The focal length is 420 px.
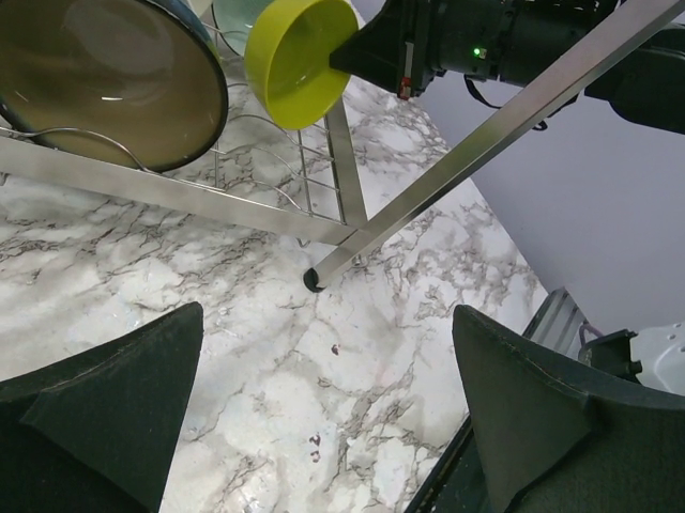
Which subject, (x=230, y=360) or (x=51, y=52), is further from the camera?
(x=230, y=360)

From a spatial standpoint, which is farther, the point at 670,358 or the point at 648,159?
the point at 648,159

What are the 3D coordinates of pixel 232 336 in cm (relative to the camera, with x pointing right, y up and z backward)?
(-8.6, -5.7, -31.9)

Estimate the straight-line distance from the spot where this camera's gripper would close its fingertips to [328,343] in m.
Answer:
0.228

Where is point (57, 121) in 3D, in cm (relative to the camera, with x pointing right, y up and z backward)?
(-17.5, 8.5, -25.1)

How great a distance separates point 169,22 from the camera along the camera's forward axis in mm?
209

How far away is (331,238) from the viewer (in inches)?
13.74

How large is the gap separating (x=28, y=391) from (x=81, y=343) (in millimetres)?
211

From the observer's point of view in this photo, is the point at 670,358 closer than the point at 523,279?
Yes

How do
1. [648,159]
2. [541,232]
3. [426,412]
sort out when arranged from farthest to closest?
[541,232], [648,159], [426,412]

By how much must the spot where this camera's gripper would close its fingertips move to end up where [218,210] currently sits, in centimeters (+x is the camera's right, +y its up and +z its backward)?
(-8.1, 5.4, -13.9)

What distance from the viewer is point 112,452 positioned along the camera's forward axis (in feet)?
0.300

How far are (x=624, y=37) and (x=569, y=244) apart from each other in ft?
1.776

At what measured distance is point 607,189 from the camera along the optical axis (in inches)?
24.52

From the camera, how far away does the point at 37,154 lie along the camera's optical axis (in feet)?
0.715

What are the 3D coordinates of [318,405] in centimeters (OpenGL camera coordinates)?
(-2.2, -11.6, -33.7)

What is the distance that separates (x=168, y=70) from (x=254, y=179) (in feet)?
0.540

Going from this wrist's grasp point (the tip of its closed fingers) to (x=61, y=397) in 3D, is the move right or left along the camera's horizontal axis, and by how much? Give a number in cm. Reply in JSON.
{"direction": "left", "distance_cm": 4.5}

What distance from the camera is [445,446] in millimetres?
402

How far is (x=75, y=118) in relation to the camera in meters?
0.257

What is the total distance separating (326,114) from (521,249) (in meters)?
0.460

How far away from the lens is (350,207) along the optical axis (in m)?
0.376

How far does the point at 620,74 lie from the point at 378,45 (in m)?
0.181

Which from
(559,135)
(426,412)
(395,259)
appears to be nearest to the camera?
(426,412)

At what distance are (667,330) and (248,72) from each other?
17.06 inches

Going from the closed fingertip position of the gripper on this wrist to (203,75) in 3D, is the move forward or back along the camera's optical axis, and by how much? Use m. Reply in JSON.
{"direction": "forward", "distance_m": 0.088}

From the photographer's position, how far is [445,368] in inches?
17.80
